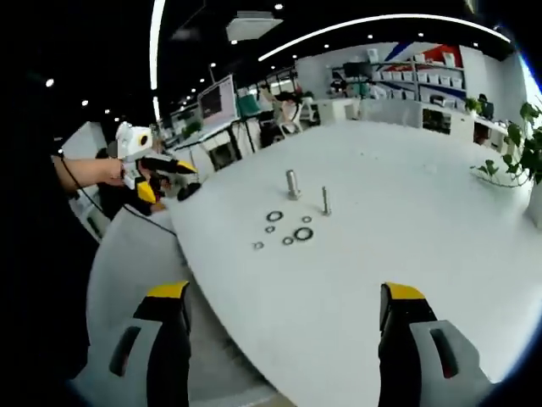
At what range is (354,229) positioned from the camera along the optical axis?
0.272 m

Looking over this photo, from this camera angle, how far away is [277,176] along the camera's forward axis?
44.8cm

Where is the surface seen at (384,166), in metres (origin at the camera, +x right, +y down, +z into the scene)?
(0.279, -0.106, 0.400)

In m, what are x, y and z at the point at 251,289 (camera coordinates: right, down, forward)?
(-0.036, 0.112, 0.225)

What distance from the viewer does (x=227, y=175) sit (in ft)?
1.685

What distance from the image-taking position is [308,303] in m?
0.196

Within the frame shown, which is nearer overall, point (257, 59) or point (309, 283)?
point (309, 283)

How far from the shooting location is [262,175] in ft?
1.538

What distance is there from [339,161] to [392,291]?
1.443 feet

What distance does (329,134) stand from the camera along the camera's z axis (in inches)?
25.46

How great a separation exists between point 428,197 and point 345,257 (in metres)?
0.249

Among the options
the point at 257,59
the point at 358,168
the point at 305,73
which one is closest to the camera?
the point at 358,168

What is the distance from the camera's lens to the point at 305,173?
1.432 feet

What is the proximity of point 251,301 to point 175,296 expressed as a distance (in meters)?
0.168

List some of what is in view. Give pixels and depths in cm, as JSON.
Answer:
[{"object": "bolts", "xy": [292, 183], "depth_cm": 36.0}]

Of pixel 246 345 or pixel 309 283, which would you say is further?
pixel 309 283

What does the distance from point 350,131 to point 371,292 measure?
2.115 feet

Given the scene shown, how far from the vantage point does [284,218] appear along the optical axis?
1.062 feet
